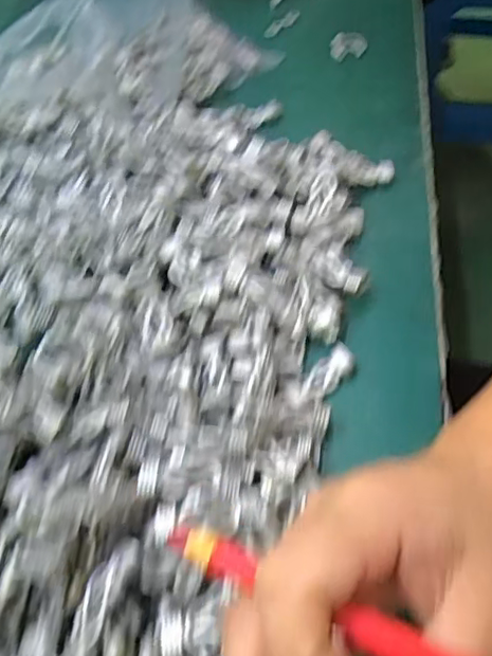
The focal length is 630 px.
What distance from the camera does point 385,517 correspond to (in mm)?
196

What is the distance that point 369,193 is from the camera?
411 mm

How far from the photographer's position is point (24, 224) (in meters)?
0.424

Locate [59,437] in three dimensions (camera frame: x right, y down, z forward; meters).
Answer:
(-0.087, 0.049, 0.319)

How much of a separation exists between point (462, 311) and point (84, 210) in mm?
931

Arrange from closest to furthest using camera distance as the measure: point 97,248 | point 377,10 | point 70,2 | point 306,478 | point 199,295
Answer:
point 306,478, point 199,295, point 97,248, point 70,2, point 377,10

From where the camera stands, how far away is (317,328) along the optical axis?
13.86 inches

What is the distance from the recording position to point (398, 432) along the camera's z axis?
0.334 metres

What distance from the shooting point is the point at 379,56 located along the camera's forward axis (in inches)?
19.49

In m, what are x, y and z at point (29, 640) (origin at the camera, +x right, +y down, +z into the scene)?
(-0.083, 0.118, 0.276)

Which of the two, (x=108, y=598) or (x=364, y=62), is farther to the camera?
(x=364, y=62)

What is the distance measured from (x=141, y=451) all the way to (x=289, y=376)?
83mm

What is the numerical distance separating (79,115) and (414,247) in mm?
240

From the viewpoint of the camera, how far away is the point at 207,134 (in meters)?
0.415

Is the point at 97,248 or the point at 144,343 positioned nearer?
the point at 144,343

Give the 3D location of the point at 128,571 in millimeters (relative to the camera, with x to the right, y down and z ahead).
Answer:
(-47, 97, 285)

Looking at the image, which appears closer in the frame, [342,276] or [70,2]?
[342,276]

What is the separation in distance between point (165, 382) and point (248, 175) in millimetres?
141

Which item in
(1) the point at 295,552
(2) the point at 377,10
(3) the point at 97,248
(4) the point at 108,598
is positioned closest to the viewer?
(1) the point at 295,552

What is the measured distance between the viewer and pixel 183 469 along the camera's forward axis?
0.305 meters

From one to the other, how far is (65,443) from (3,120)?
0.280 metres

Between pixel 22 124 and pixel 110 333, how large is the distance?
0.739ft

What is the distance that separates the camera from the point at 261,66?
51.0 centimetres
